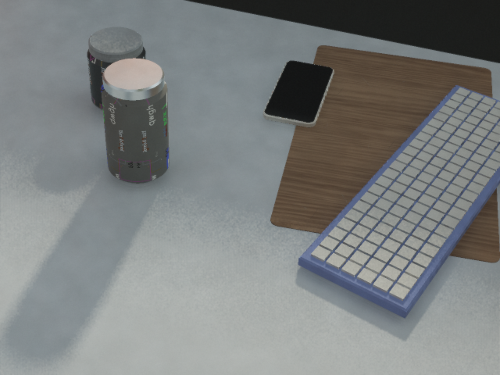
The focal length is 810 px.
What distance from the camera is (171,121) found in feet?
3.58

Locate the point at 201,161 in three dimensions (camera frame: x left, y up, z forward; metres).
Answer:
(0.061, 0.033, 1.029)

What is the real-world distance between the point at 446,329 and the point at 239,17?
67.8 centimetres

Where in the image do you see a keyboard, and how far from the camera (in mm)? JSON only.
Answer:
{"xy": [414, 205], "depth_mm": 953}

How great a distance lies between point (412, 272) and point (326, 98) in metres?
0.36

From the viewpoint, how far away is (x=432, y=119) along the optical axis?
1.09 metres

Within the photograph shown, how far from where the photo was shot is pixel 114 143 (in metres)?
0.95

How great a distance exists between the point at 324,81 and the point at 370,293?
0.41 meters

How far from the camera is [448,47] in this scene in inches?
62.46

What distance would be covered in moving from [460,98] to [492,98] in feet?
0.16

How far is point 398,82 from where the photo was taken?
118.8 cm

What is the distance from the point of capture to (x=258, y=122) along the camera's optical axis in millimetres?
1099

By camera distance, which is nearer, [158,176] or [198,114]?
[158,176]

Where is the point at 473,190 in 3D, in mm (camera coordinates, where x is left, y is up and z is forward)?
(-270, -3, 980)

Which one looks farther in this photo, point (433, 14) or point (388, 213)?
point (433, 14)

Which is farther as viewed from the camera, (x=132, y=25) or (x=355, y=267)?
(x=132, y=25)

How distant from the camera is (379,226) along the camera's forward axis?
3.026 feet

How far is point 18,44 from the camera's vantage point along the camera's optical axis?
1226mm
